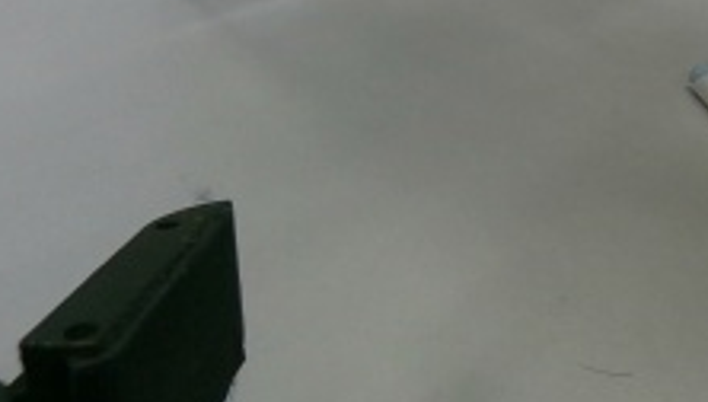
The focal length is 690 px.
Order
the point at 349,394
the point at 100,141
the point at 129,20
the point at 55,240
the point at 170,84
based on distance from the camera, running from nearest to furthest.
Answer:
the point at 349,394 → the point at 55,240 → the point at 100,141 → the point at 170,84 → the point at 129,20

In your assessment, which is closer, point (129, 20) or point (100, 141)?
point (100, 141)

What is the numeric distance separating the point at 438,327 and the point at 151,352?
11.4 cm

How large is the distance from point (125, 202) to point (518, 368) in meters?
0.114

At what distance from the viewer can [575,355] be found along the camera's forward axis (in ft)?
0.573

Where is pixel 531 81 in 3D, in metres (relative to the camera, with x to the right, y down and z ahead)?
(0.067, -0.045, 0.254)

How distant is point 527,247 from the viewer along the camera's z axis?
0.651 ft

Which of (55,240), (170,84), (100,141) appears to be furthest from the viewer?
(170,84)

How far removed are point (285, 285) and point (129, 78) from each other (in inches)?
3.82

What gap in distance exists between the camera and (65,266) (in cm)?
18.2

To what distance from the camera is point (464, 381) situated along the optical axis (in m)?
0.168

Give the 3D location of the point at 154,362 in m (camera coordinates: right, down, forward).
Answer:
(-0.020, 0.017, 0.074)

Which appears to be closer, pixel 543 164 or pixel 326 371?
pixel 326 371

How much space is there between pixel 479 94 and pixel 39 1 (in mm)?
159

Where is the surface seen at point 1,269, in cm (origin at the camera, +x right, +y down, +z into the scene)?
(-8.5, 1.7, 18.0)

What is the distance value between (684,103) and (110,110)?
20.4 centimetres

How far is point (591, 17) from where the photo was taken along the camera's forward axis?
28.9 cm

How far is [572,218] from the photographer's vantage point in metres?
0.208

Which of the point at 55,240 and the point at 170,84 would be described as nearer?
the point at 55,240

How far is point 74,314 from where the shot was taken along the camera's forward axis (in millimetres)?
73

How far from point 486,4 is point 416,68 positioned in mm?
60

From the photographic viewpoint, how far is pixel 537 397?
0.166 metres

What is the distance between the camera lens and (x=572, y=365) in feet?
0.566
